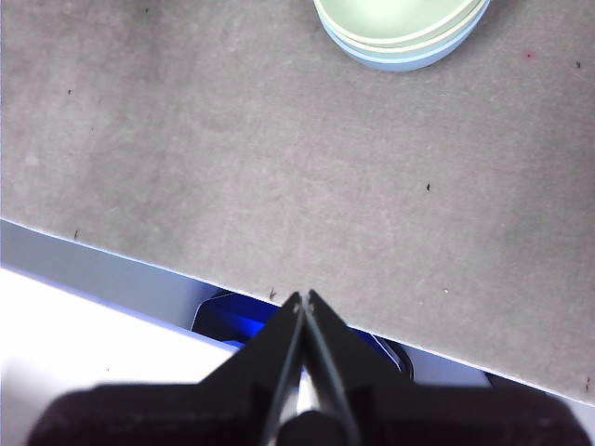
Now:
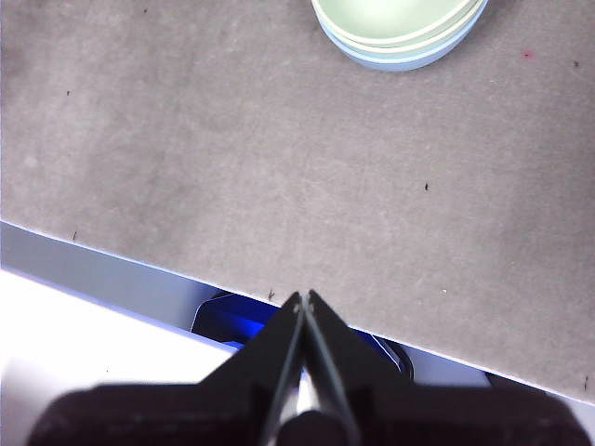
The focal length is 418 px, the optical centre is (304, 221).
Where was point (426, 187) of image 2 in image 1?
[427, 187]
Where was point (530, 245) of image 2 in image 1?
[532, 246]
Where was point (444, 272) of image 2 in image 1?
[446, 273]
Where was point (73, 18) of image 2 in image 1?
[75, 16]
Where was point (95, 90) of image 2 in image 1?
[96, 89]
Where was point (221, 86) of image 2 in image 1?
[223, 86]
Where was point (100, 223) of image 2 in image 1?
[101, 222]
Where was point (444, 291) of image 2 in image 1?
[446, 291]
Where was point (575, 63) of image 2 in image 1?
[577, 64]
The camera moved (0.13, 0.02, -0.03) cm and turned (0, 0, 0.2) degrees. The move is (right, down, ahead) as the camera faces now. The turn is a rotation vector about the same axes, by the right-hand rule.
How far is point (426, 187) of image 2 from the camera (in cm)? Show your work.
Same point in image 1: (427, 187)
Lens distortion: small
Corrected for the turn = (427, 187) rotated by (0, 0, -0.2) degrees = (427, 187)
Shift in x = 427 - 426 = 1 px, too small to triangulate
Estimated depth ≈ 35.5 cm
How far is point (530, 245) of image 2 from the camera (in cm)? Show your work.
Same point in image 1: (532, 246)
Lens distortion: small
Corrected for the turn = (532, 246) rotated by (0, 0, -0.2) degrees = (532, 245)
Shift in x = 532 - 530 = 2 px, too small to triangulate
Estimated depth ≈ 32.6 cm
